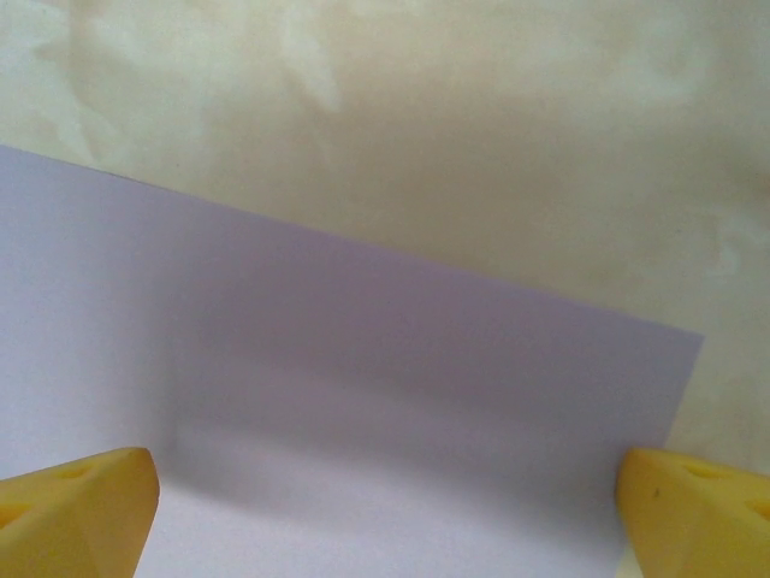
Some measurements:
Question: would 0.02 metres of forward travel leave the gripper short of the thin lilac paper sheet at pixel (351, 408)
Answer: no

